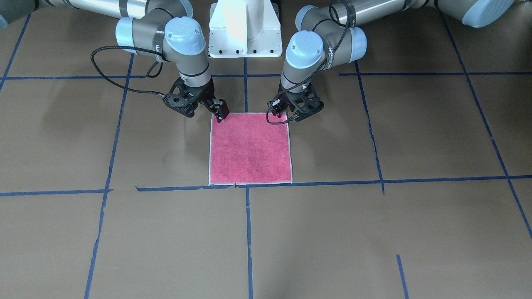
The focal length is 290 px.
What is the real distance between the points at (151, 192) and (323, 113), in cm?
57.8
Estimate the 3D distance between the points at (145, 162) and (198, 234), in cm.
26.7
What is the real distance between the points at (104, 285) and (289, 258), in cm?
46.7
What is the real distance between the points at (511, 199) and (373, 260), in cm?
46.9
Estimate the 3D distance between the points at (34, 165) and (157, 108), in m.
0.377
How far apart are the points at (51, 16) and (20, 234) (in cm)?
79.4
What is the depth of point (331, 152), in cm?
88.9
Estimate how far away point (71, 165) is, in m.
0.838
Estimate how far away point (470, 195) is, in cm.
84.9
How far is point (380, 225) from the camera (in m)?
0.806
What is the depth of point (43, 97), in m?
0.925
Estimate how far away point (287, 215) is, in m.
0.804
